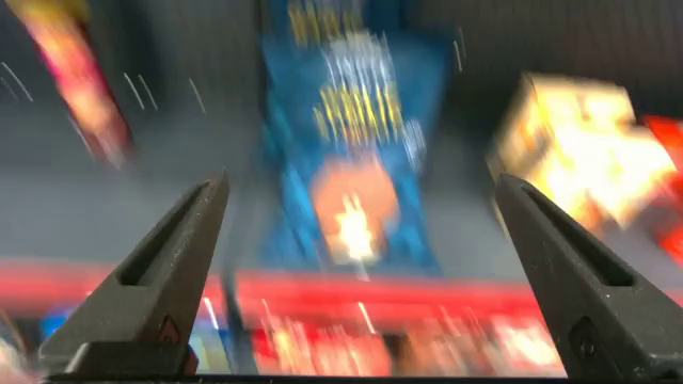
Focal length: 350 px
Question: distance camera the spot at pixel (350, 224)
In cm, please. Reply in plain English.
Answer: Looking through the camera, the spot at pixel (350, 224) is about 33.5cm away.

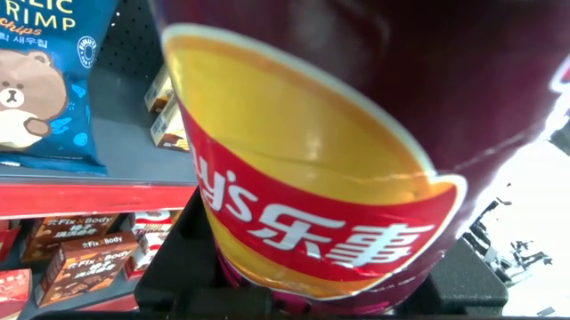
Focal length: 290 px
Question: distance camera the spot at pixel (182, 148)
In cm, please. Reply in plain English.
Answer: Looking through the camera, the spot at pixel (182, 148) is about 48.9cm away.

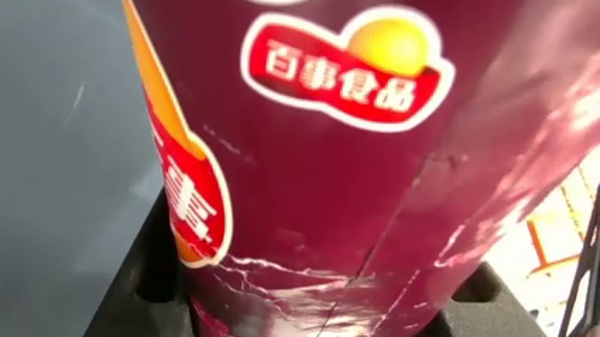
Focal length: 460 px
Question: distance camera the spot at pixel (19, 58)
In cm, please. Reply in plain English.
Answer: Looking through the camera, the spot at pixel (19, 58) is about 22.9cm away.

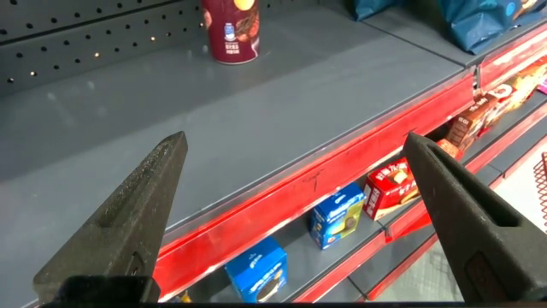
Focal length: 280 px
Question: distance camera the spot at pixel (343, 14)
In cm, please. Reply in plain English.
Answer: Looking through the camera, the spot at pixel (343, 14) is about 43.6cm away.

